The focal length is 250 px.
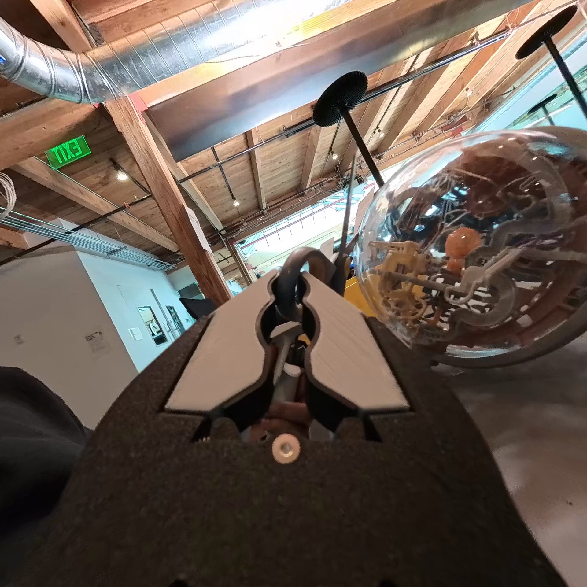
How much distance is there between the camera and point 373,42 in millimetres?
2361

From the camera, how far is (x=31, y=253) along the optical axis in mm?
3502

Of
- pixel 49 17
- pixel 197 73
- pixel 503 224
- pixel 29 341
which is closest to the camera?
pixel 503 224

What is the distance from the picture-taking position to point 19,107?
1.880m

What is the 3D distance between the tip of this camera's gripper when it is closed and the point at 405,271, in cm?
9.9

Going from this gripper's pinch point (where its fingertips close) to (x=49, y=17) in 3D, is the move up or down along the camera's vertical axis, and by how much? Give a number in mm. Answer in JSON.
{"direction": "up", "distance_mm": 1709}

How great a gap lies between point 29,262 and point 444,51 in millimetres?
7174

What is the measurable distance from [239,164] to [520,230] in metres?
5.090

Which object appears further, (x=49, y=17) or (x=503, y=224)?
(x=49, y=17)

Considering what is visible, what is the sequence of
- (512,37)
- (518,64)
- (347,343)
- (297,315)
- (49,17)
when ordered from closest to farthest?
(347,343), (297,315), (49,17), (512,37), (518,64)

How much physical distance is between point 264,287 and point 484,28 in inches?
247.35

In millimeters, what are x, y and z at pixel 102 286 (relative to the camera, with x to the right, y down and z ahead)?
(-2965, -102, 3824)

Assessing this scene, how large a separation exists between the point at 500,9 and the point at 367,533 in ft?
14.757

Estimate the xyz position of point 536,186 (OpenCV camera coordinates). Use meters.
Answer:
(0.147, -0.064, 0.149)

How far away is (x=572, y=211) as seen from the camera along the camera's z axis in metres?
0.138

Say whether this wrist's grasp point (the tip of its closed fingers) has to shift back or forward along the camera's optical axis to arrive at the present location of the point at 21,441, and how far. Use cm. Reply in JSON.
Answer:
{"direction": "forward", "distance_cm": 5.4}

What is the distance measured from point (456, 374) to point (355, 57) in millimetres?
3182

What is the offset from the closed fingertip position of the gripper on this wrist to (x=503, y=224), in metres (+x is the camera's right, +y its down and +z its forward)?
(0.135, -0.030, 0.005)

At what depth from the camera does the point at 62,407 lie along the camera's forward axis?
296 millimetres

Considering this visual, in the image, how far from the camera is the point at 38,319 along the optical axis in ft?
11.447

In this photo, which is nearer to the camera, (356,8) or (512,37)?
(356,8)

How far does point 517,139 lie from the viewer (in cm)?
15.9

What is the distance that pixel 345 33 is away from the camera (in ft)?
7.563

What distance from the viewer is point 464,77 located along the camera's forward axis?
488.0 cm

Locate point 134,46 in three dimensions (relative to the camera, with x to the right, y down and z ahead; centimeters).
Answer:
(-102.1, -159.2, 158.6)

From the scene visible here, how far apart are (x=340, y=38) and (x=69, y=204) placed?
3.857 meters

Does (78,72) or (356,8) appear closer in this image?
(78,72)
